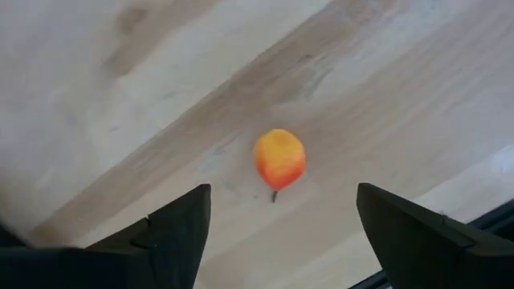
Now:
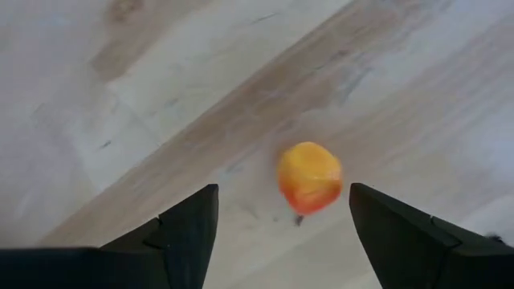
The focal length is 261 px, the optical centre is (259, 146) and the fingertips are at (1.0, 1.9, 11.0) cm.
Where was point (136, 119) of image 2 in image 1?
[138, 109]
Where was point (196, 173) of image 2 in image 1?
[188, 155]
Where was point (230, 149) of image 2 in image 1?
[216, 135]
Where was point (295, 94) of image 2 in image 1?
[270, 90]
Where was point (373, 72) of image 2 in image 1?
[333, 73]
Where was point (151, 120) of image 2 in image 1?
[151, 109]
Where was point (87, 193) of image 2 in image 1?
[97, 170]
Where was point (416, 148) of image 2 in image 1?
[373, 136]
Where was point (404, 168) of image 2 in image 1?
[363, 152]
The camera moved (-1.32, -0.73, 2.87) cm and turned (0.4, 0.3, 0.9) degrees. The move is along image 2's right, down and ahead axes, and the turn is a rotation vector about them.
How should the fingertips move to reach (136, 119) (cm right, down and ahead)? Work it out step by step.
In image 1: (138, 109)
Lens distortion: small
Without the rotation = (138, 109) rotated by (-0.4, -0.3, -0.9) degrees = (136, 113)
Disparity in y = 113 - 119 = -6 px, too small to triangulate
Depth: about 13.2 cm
Right of the camera = (x - centre x) * depth / focal length = (136 - 259) * 13.2 / 261 = -6.2 cm
Down from the camera = (y - centre y) * depth / focal length = (119 - 146) * 13.2 / 261 = -1.4 cm
Offset = (right, down, depth) - fingertips = (-6.2, -1.4, 13.2) - (1.0, 1.9, 11.0) = (-7.2, -3.3, 2.2) cm
If I closed now, would that point be between the fingertips? no
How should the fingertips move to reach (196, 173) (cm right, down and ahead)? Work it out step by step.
In image 1: (188, 155)
Lens distortion: small
Without the rotation = (188, 155) rotated by (-0.4, -0.3, -0.9) degrees = (187, 158)
Disparity in y = 158 - 173 = -15 px
Pixels from centre = 158 - 146 = 12 px
Depth = (focal length * move down - pixels from centre * move ahead) / disparity = (261 * (-0.73) - 12 * 2.87) / (-15) = (-190.53 - 34.44) / (-15) = -224.97 / (-15) = 15.0 cm
Right of the camera = (x - centre x) * depth / focal length = (196 - 259) * 15.0 / 261 = -3.6 cm
Down from the camera = (y - centre y) * depth / focal length = (173 - 146) * 15.0 / 261 = 1.6 cm
Offset = (right, down, depth) - fingertips = (-3.6, 1.6, 15.0) - (1.0, 1.9, 11.0) = (-4.6, -0.3, 4.0) cm
If I closed now, would that point be between the fingertips? no
